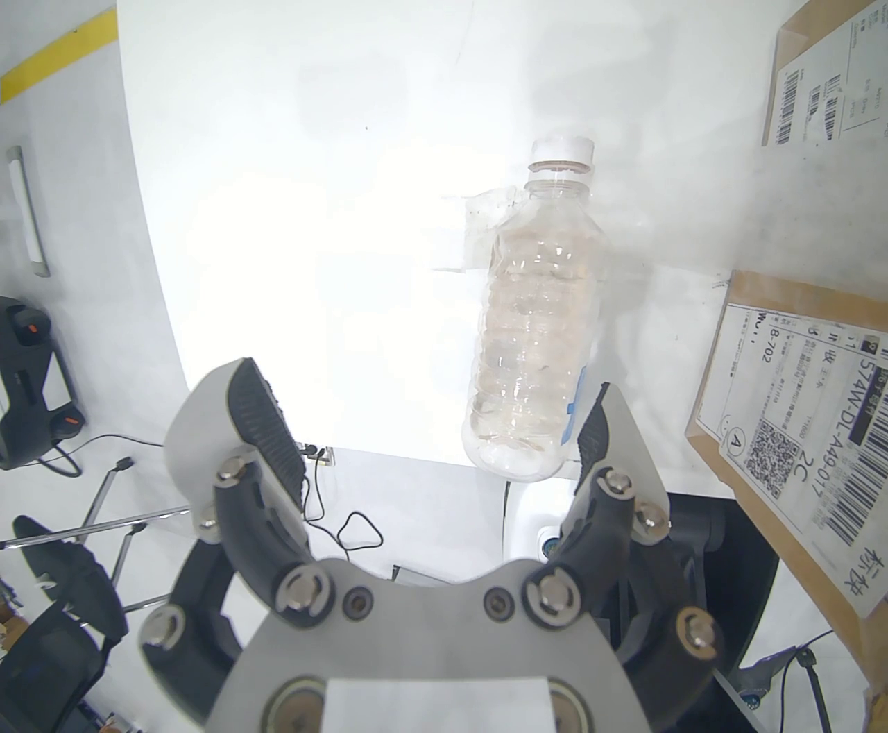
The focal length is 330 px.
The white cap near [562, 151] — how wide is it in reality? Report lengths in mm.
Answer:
19 millimetres.
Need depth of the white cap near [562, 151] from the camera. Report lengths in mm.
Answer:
146 millimetres.
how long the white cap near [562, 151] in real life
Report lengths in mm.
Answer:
28 millimetres.
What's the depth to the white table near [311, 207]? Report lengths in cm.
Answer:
23.1 centimetres.
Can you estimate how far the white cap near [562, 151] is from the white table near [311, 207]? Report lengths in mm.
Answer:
168 millimetres.
